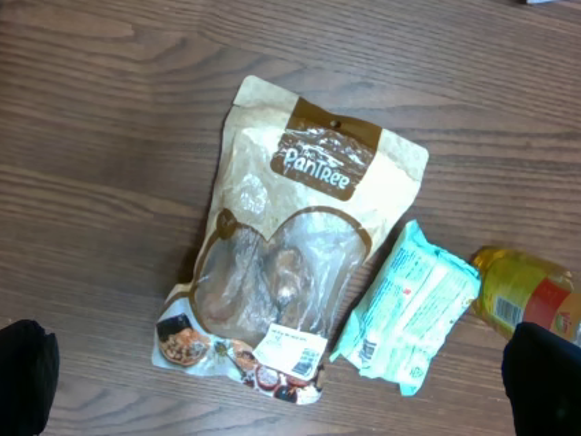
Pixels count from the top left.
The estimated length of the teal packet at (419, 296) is 116 millimetres.
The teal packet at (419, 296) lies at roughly 339 millimetres from the camera.
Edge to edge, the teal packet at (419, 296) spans 71 millimetres.
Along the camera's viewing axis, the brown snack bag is 337 millimetres out.
